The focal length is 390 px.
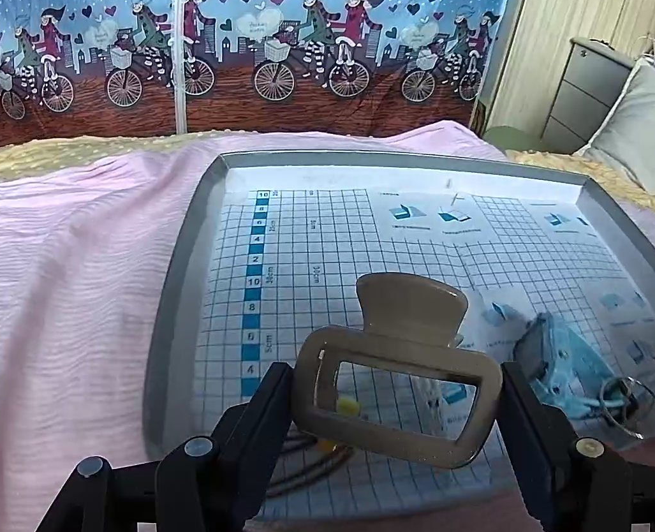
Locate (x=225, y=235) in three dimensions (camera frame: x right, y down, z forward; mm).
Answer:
(-72, -21, 267)

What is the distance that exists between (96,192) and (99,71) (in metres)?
0.70

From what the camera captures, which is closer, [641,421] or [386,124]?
[641,421]

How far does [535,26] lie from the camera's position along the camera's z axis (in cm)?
81.8

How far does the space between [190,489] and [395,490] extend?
0.12m

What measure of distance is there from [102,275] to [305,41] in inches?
28.72

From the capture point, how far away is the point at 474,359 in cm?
10.6

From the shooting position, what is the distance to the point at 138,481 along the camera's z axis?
0.07 meters

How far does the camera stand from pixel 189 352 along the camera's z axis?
0.644ft

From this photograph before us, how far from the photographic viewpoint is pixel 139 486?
6.7 cm

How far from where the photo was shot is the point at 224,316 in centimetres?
21.8

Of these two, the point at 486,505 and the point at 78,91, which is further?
the point at 78,91

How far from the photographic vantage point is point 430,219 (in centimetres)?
29.2

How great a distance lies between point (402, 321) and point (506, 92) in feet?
3.62

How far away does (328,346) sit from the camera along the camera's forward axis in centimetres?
12.0

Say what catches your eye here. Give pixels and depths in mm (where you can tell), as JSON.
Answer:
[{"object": "pink bedspread", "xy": [20, 324]}, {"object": "blue watch", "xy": [555, 369], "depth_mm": 157}, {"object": "grey tray", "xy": [179, 298], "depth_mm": 205}, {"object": "yellow-bead hair tie", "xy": [348, 405]}]

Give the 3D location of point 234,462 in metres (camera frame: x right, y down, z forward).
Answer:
(-0.021, 0.041, 0.074)

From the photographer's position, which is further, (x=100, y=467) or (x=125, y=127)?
(x=125, y=127)
